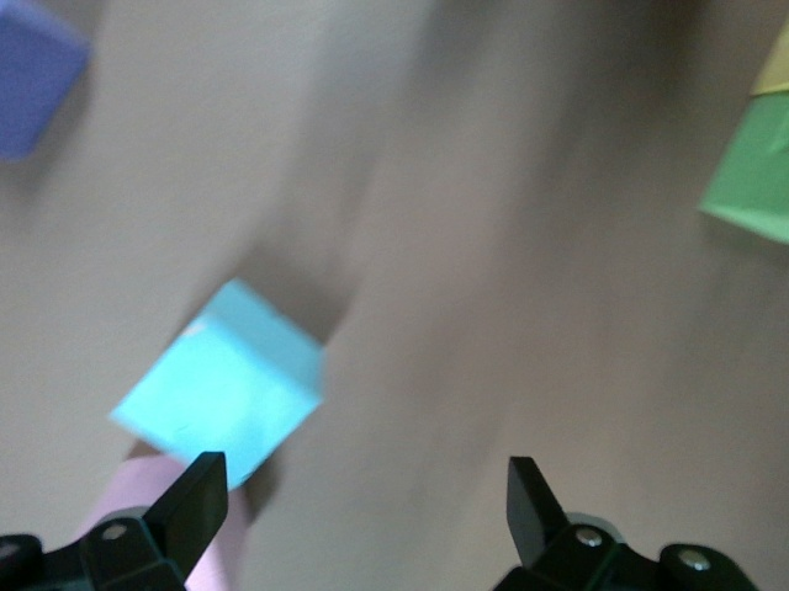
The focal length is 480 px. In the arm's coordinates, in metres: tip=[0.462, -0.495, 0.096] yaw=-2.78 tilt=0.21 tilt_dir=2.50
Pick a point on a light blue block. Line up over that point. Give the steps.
Light blue block: pixel (222, 382)
Where the gripper would land: (358, 364)
Gap right in the picture: about -0.057 m
Gap up in the picture: about 0.022 m, after correcting for the viewing angle (in raw pixels, the point is below the landing spot)
Picture right, in the arm's axes = (cos(yaw), sin(yaw)) = (cos(-2.78), sin(-2.78)) = (-0.935, -0.354)
Picture up, in the arm's axes = (-sin(yaw), cos(yaw)) = (0.354, -0.935)
Move = gap right * picture right + gap up * picture up = -0.057 * (-0.935, -0.354) + 0.022 * (0.354, -0.935) = (0.061, 0.000) m
New position = tip + move = (0.462, -0.495) + (0.061, 0.000) = (0.523, -0.495) m
Length of the move = sqrt(0.061^2 + 0.000^2) = 0.061 m
Lined up to begin with (within 0.02 m)? 0.061 >= 0.02, so no
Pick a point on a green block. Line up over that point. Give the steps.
Green block: pixel (753, 171)
Where the gripper would land: (358, 364)
Gap right in the picture: about 0.201 m
Gap up in the picture: about 0.100 m
Picture right, in the arm's axes = (cos(yaw), sin(yaw)) = (cos(-2.78), sin(-2.78)) = (-0.935, -0.354)
Picture up, in the arm's axes = (-sin(yaw), cos(yaw)) = (0.354, -0.935)
Move = gap right * picture right + gap up * picture up = 0.201 * (-0.935, -0.354) + 0.100 * (0.354, -0.935) = (-0.153, -0.165) m
New position = tip + move = (0.462, -0.495) + (-0.153, -0.165) = (0.309, -0.660) m
Length of the move = sqrt((-0.153)^2 + (-0.165)^2) = 0.225 m
Lined up to begin with (within 0.02 m)? 0.225 >= 0.02, so no
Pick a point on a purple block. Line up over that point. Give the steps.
Purple block: pixel (31, 74)
Where the gripper would land: (358, 364)
Gap right in the picture: about -0.122 m
Gap up in the picture: about 0.143 m
Picture right, in the arm's axes = (cos(yaw), sin(yaw)) = (cos(-2.78), sin(-2.78)) = (-0.935, -0.354)
Picture up, in the arm's axes = (-sin(yaw), cos(yaw)) = (0.354, -0.935)
Move = gap right * picture right + gap up * picture up = -0.122 * (-0.935, -0.354) + 0.143 * (0.354, -0.935) = (0.165, -0.091) m
New position = tip + move = (0.462, -0.495) + (0.165, -0.091) = (0.627, -0.586) m
Length of the move = sqrt(0.165^2 + (-0.091)^2) = 0.188 m
Lined up to begin with (within 0.02 m)? 0.188 >= 0.02, so no
